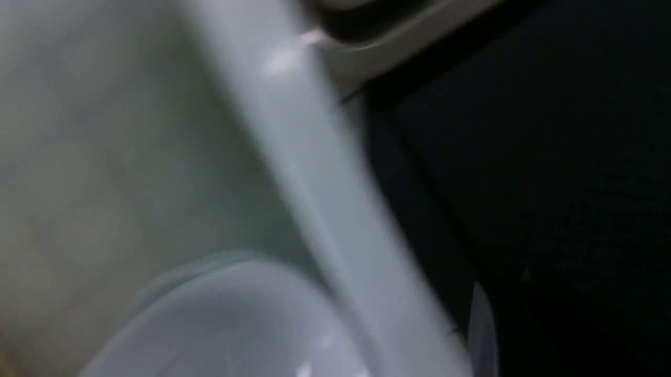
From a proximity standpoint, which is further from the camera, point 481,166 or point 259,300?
point 481,166

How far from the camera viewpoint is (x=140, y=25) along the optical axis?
269mm

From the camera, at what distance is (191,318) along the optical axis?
218mm

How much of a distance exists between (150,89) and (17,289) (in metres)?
0.134

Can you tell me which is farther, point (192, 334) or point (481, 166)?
point (481, 166)

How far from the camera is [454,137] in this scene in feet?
0.923

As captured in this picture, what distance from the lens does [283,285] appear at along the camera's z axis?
0.718 ft

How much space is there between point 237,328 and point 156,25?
0.174 meters

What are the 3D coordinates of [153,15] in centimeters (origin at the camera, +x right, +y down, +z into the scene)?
(-10.4, -10.1, 26.9)

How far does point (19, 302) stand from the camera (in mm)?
263

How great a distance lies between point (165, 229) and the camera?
0.271 meters

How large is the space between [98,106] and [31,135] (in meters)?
0.042

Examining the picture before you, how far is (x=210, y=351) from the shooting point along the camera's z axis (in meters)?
0.228

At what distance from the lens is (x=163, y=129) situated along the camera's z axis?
273 mm

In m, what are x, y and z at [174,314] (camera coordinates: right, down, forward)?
(-0.074, 0.055, 0.215)

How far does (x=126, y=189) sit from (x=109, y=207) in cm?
1.4

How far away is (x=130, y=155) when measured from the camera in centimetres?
27.3

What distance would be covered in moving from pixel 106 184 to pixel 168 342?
0.353 ft

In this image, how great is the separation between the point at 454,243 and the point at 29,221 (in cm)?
24.6

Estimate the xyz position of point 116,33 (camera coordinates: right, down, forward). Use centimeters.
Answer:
(-12.5, -9.1, 26.9)
